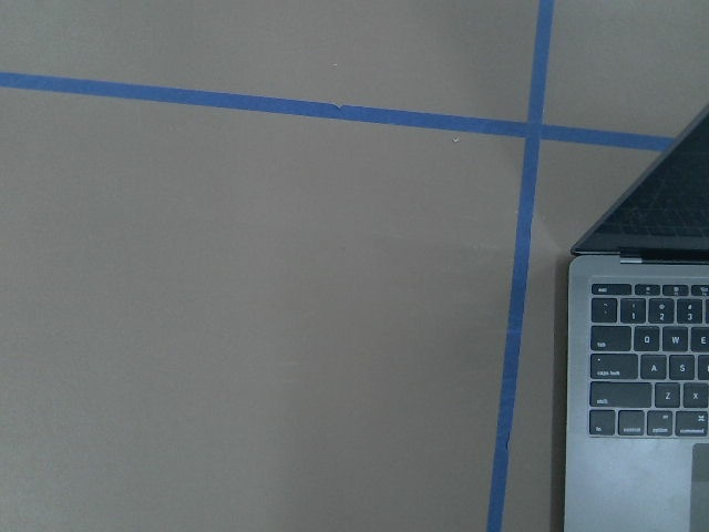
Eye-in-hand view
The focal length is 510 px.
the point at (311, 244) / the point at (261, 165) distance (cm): 6.4
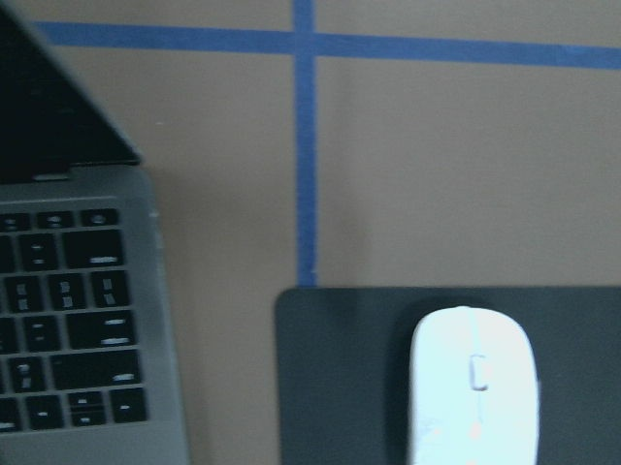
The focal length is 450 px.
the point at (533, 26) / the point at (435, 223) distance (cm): 9.8
